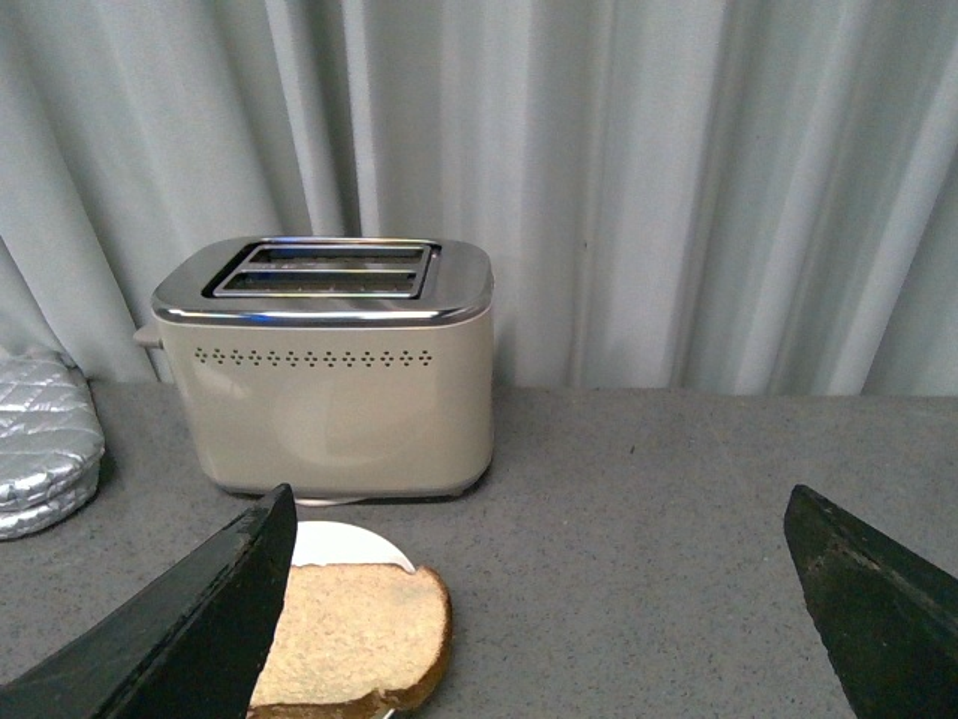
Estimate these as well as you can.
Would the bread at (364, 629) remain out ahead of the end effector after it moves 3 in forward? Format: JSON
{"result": true}
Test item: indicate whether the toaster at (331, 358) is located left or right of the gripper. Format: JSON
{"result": "left"}
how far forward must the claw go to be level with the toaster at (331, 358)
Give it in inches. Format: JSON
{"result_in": 11.4}
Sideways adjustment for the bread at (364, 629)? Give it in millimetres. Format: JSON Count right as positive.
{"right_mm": -81}
